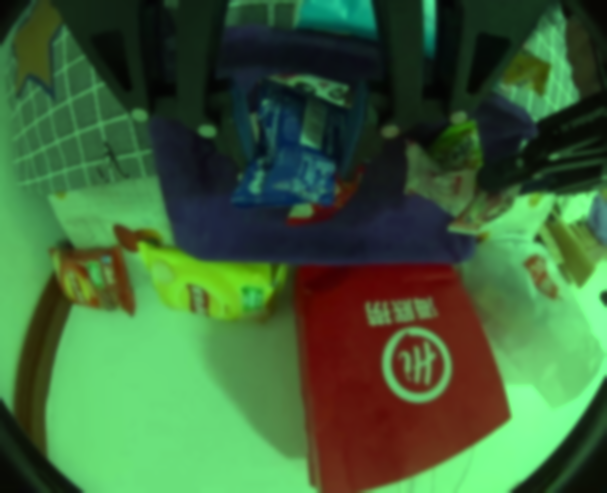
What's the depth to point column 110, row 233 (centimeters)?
24.7 cm

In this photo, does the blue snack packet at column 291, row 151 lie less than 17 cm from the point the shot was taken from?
yes

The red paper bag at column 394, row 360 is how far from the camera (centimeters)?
18.9 cm

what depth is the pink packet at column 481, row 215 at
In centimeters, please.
12.7 cm

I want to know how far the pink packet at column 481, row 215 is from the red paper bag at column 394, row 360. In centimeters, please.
15.2 cm

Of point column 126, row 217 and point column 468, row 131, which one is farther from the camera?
point column 126, row 217

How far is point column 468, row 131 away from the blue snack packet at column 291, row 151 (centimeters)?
18.2 cm

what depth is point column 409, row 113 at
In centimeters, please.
6.4 cm

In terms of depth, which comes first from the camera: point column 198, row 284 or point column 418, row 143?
point column 418, row 143

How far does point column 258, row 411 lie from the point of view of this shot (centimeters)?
23.4 cm

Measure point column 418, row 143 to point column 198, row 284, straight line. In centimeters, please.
28.3 cm

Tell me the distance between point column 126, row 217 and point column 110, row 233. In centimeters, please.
5.7 cm

